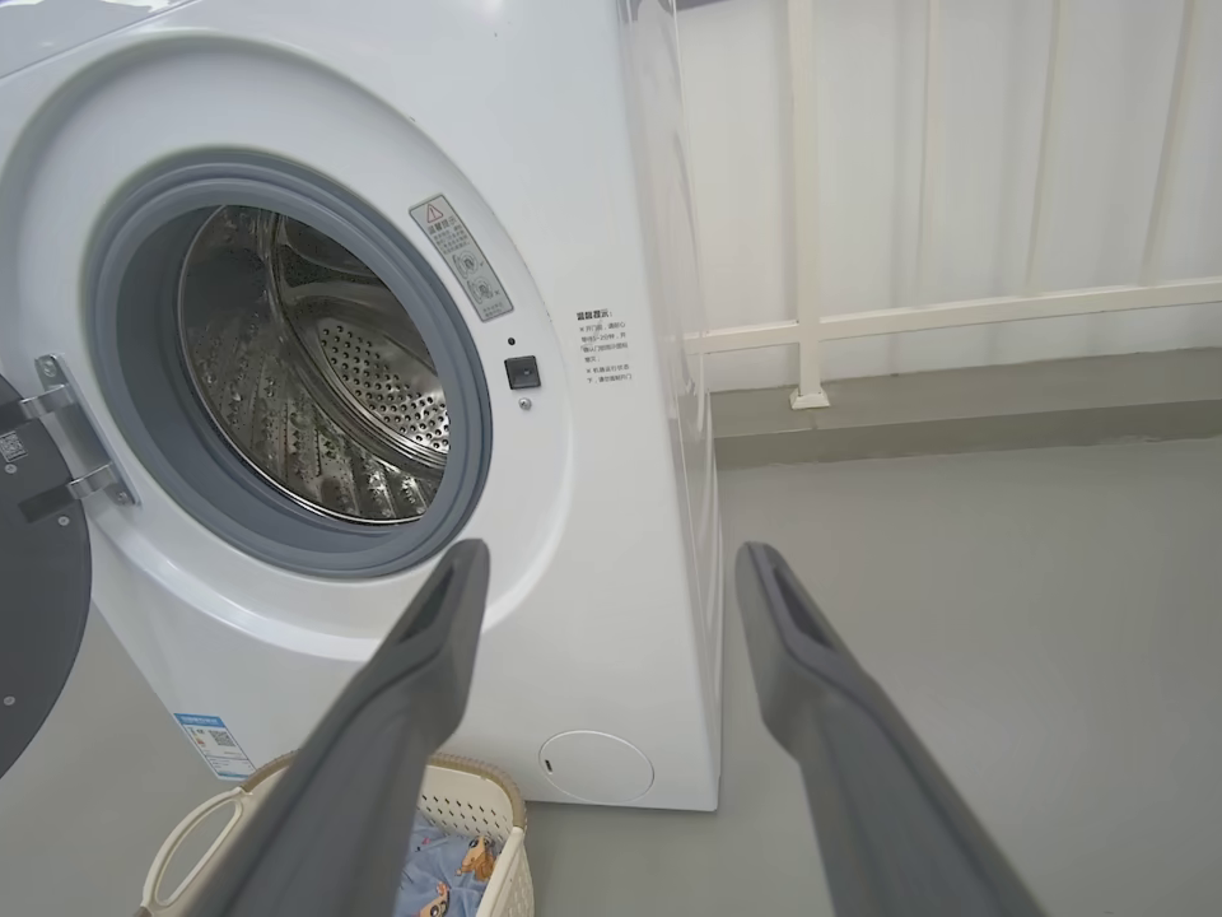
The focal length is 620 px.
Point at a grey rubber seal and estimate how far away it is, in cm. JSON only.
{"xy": [269, 526], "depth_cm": 53.7}
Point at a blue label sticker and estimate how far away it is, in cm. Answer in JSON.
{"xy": [206, 730], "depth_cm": 65.4}
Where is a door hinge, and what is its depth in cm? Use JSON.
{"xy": [60, 403], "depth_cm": 47.5}
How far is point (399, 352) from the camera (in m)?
0.76
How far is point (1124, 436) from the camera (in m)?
1.01
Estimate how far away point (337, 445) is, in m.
0.75
